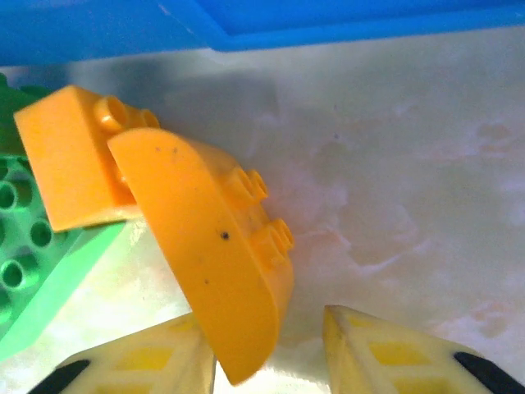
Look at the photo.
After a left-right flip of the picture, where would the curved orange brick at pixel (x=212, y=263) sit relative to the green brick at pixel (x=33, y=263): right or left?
left
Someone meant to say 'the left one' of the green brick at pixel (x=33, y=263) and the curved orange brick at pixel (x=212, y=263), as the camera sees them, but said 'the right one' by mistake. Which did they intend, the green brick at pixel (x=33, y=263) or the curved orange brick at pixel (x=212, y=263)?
the green brick
